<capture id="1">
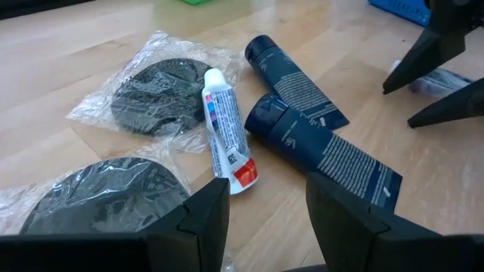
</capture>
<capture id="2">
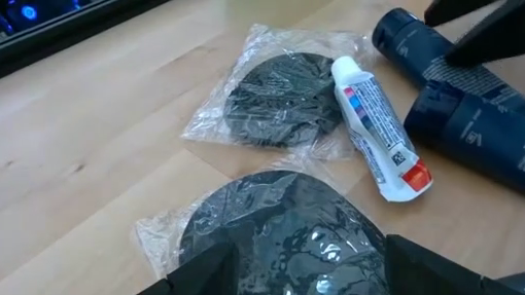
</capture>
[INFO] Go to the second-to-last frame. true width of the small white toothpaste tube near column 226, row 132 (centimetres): 2.2
